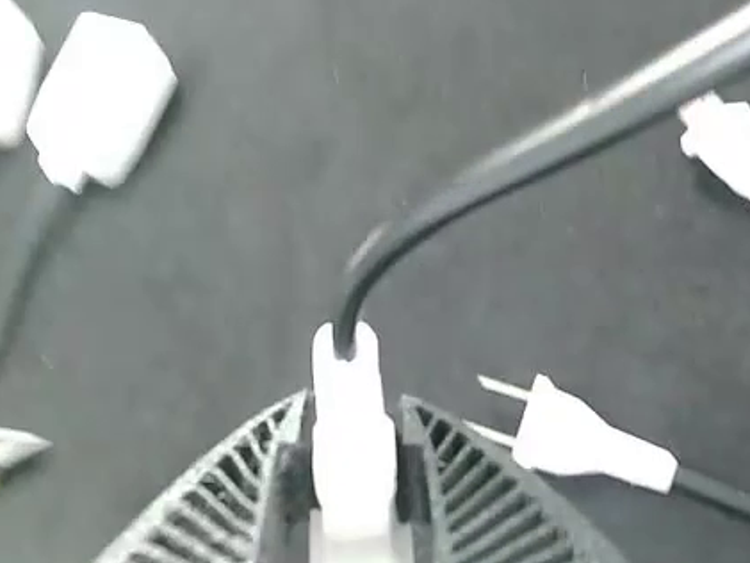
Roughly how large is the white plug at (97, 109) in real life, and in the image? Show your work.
True size ≈ 6.2 cm
Endpoints: (60, 184), (139, 25)
Apparent size = √((139 - 60)² + (184 - 25)²) = 178 px
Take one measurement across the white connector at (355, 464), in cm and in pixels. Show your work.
True size ≈ 1.2 cm
Endpoints: (312, 464), (396, 464)
Apparent size = 396 - 312 = 84 px
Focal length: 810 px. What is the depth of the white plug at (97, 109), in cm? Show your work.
Distance = focal length · true size / apparent size = 810 · 6.2 / 178 = 28.2 cm
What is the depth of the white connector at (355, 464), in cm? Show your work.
Distance = focal length · true size / apparent size = 810 · 1.2 / 84 = 11.6 cm
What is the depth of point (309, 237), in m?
0.258
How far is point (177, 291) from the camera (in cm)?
25.9
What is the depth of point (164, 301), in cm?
25.8
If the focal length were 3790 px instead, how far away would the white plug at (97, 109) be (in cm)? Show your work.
Distance = focal length · true size / apparent size = 3790 · 6.2 / 178 = 132.0 cm
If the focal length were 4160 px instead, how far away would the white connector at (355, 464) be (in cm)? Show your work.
Distance = focal length · true size / apparent size = 4160 · 1.2 / 84 = 59.4 cm
